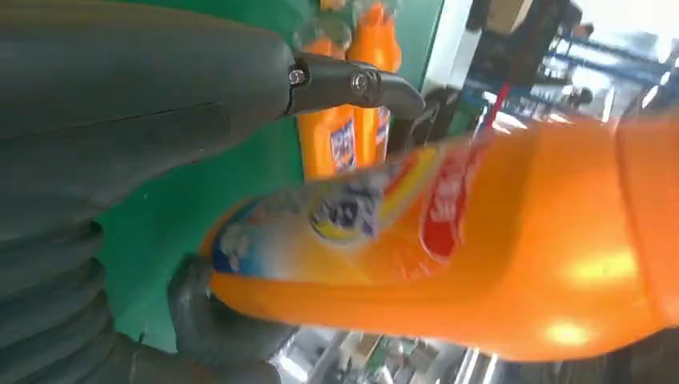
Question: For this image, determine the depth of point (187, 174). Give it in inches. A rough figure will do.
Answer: 12

